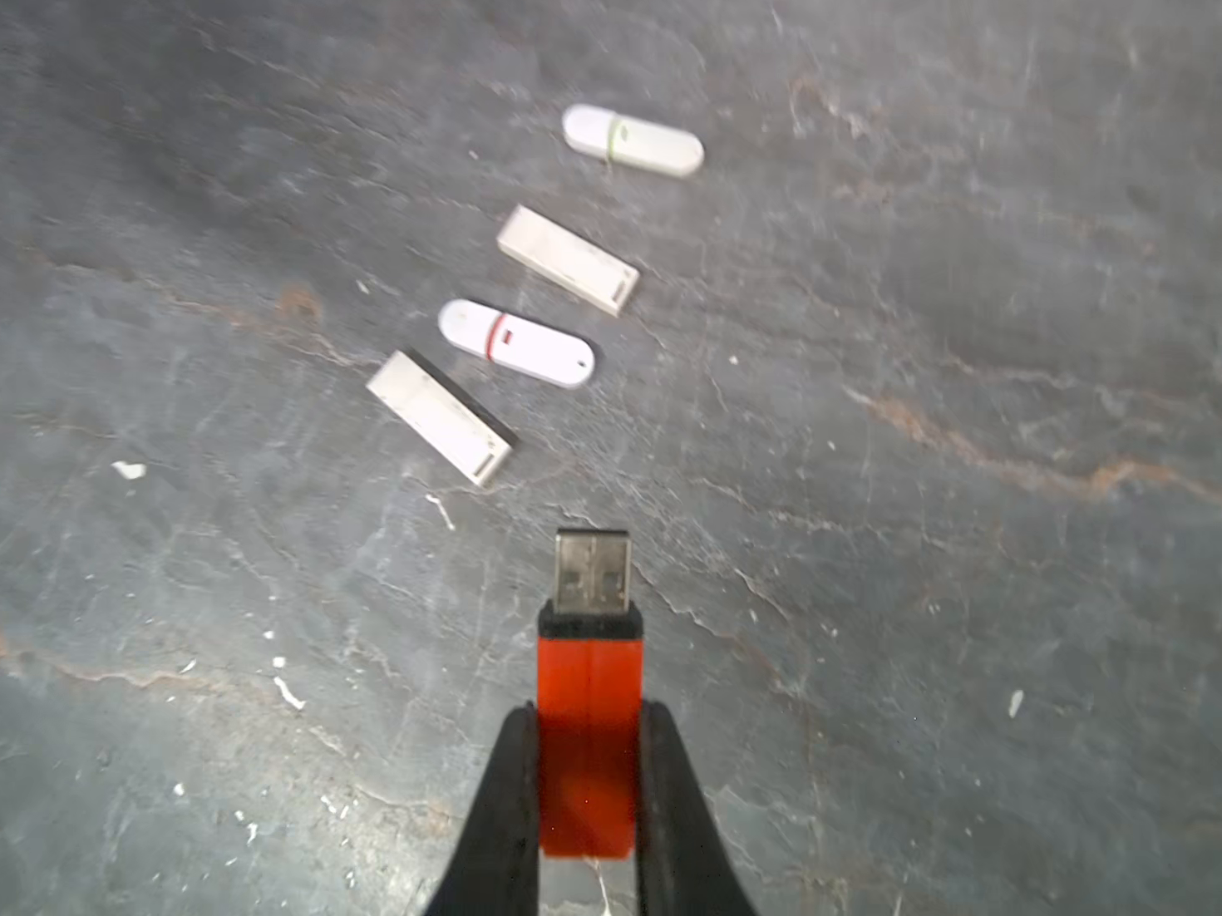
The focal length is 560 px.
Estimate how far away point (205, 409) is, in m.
0.21
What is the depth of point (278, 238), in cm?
23.1
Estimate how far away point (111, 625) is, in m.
0.19
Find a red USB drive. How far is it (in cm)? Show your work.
Position in the image: (593, 631)
Endpoints: (537, 693), (640, 695)
Apparent size = √((640 − 537)² + (695 − 693)²) = 103 px
Physical size ≈ 1.6 cm
Depth = focal length × physical size / apparent size = 560 × 1.6 / 103 = 8.7 cm
